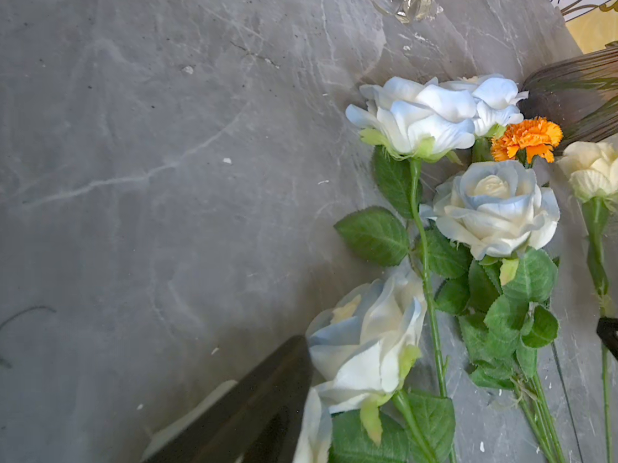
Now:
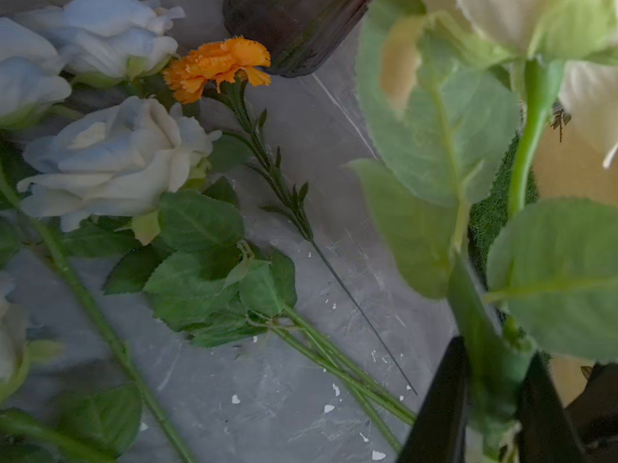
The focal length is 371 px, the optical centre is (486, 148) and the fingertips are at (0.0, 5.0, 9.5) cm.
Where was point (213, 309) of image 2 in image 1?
[503, 355]
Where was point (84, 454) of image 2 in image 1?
[423, 450]
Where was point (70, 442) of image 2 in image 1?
[418, 434]
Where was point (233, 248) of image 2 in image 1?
[528, 305]
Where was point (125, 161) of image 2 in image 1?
[521, 216]
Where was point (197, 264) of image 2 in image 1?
[509, 311]
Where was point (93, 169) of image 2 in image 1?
[501, 215]
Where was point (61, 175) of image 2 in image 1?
[475, 212]
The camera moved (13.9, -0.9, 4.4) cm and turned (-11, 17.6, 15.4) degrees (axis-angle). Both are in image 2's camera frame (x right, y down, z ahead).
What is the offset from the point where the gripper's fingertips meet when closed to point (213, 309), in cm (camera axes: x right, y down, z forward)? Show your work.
Same point in image 1: (503, 355)
Lens distortion: small
Corrected for the turn = (503, 355) rotated by (11, -17.6, -15.4) degrees = (434, 276)
Disparity in x = 434 - 213 = 221 px
Pixels from centre = 434 - 486 = -52 px
Depth = (focal length * move right - pixels from centre * move ahead) / disparity = (371 * 13.9 - (-52) * 4.4) / 221 = (5156.9 - (-228.8)) / 221 = 5385.7 / 221 = 24.4 cm
Right of the camera ≈ -18.1 cm
Down from the camera ≈ 10.0 cm
From the fingertips = (right, down, depth) - fingertips = (-18.1, 10.0, 24.4) - (0.0, 5.0, 9.5) = (-18.1, 5.0, 14.9) cm
Would the fingertips close on that exact spot? no
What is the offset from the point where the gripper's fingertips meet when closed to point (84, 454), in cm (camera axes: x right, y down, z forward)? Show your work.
Same point in image 1: (423, 450)
Lens distortion: small
Corrected for the turn = (423, 450) rotated by (11, -17.6, -15.4) degrees = (386, 381)
Disparity in x = 386 - 84 = 302 px
Pixels from centre = 386 - 486 = -100 px
Depth = (focal length * move right - pixels from centre * move ahead) / disparity = (371 * 13.9 - (-100) * 4.4) / 302 = (5156.9 - (-440)) / 302 = 5596.9 / 302 = 18.5 cm
Right of the camera ≈ -20.2 cm
Down from the camera ≈ 14.4 cm
From the fingertips = (right, down, depth) - fingertips = (-20.2, 14.4, 18.5) - (0.0, 5.0, 9.5) = (-20.2, 9.4, 9.0) cm
Would the fingertips close on that exact spot? no
